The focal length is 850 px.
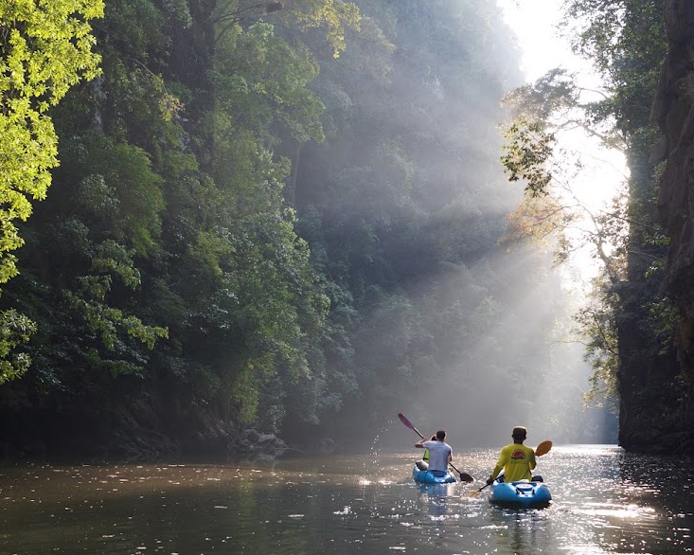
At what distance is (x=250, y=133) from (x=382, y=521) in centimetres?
2748

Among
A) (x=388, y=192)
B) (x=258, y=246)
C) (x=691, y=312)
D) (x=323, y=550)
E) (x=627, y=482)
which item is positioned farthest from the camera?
(x=388, y=192)

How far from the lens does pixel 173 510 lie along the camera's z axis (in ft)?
40.5

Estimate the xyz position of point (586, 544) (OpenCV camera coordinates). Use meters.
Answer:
(2.83, 3.15, 9.98)

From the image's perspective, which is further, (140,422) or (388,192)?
(388,192)

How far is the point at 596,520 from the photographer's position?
485 inches

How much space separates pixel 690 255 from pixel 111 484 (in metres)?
11.5

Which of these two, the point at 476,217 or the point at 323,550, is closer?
the point at 323,550

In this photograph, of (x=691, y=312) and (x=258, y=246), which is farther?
(x=258, y=246)

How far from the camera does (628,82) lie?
25357 millimetres

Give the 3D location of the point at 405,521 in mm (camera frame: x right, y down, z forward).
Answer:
(829, 3431, 12014)

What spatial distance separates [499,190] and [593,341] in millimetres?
30932

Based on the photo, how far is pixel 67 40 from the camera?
1735 cm

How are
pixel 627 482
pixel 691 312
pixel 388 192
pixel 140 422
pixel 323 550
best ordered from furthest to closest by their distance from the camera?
1. pixel 388 192
2. pixel 140 422
3. pixel 627 482
4. pixel 691 312
5. pixel 323 550

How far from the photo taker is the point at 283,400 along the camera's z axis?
137ft

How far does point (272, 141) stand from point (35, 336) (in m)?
26.1

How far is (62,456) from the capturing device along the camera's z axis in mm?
23620

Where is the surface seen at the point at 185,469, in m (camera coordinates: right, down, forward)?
(-3.98, 4.73, 21.29)

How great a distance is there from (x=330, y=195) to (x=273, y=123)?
684 centimetres

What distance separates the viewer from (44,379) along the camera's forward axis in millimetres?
21349

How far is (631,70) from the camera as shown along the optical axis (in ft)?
85.2

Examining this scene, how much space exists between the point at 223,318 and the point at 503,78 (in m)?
56.1

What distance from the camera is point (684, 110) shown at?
1784cm
